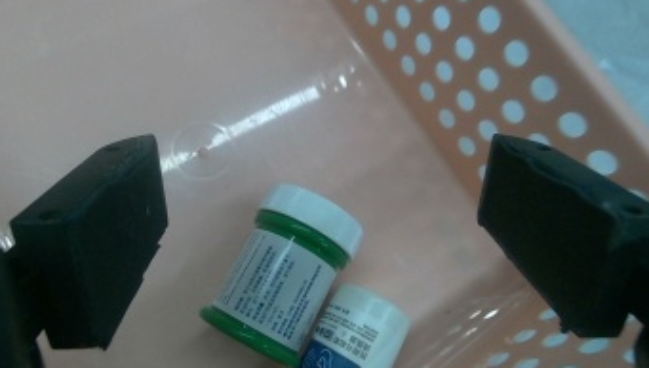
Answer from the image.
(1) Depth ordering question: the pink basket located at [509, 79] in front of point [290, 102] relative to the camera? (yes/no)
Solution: yes
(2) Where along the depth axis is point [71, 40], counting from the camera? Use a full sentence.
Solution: Point [71, 40] has a depth from the camera of 183 mm.
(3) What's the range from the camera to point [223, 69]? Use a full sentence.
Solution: The estimated depth of point [223, 69] from the camera is 194 mm.
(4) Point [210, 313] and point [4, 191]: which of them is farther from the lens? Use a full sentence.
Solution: Of point [210, 313] and point [4, 191], the one farther from the camera is point [4, 191].
